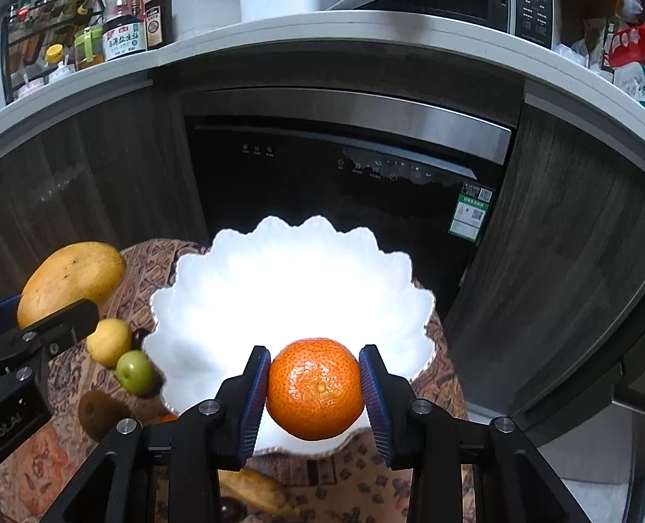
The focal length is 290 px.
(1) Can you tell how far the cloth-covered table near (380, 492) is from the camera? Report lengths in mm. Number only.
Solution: 183
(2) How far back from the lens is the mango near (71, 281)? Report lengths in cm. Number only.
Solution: 10.6
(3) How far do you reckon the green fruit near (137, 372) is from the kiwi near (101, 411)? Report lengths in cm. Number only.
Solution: 5.9
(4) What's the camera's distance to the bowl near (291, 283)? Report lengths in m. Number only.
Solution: 0.358
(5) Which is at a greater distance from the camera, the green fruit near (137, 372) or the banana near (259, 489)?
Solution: green fruit
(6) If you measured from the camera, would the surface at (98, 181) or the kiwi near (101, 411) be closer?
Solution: kiwi near (101, 411)
